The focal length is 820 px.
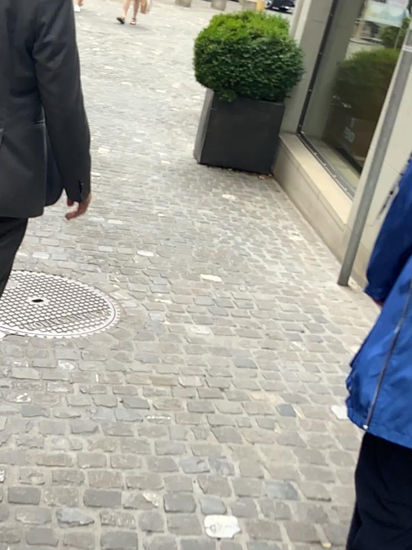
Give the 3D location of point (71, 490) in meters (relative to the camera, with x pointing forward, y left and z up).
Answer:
(2.26, 0.38, -0.61)

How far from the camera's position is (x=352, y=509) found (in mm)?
1883

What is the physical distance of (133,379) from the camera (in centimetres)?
295

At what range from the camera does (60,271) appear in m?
3.88

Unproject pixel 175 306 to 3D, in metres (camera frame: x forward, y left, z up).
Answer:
(3.70, 0.14, -0.14)

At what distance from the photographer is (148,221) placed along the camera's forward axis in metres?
4.90

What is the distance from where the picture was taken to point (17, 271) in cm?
378

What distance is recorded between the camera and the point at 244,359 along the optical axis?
3273mm

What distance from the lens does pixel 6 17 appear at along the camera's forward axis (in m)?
1.87

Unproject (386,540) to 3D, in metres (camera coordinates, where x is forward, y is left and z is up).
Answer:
(1.83, -0.40, -0.59)

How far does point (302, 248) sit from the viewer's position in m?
4.92

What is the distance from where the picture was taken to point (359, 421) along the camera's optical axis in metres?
1.82

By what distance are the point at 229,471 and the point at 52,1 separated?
1.43 metres
